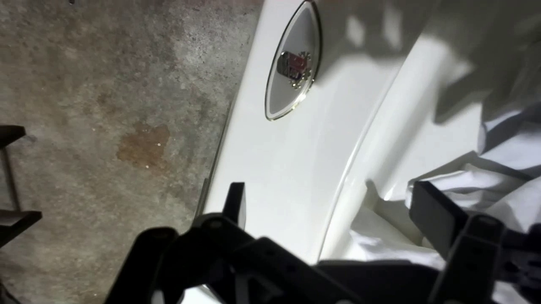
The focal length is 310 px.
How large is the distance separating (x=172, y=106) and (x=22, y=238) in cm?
103.6

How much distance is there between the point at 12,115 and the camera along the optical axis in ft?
3.810

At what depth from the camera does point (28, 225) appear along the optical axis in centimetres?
133.3

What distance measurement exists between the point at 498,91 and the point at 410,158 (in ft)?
0.217

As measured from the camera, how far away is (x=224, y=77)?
1.114 meters

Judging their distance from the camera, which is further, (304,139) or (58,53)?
(58,53)

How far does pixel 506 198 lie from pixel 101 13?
117.2 cm

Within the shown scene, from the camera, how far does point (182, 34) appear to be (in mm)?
1038

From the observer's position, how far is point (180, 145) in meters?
1.241

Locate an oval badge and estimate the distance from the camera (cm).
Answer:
[293, 63], 23.2 cm

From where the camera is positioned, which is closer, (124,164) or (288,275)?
(288,275)

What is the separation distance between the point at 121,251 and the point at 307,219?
151.2 cm

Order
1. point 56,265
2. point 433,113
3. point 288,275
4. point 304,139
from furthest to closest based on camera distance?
point 56,265 → point 304,139 → point 433,113 → point 288,275

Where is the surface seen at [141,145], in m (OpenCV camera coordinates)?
(-0.522, -0.034, 1.234)

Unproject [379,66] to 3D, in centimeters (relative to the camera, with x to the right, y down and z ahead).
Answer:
(7.2, -5.9, 20.8)

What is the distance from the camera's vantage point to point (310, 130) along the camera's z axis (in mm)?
244

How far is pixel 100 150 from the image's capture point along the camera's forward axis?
1239mm

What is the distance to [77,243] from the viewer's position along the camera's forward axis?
148.0 cm
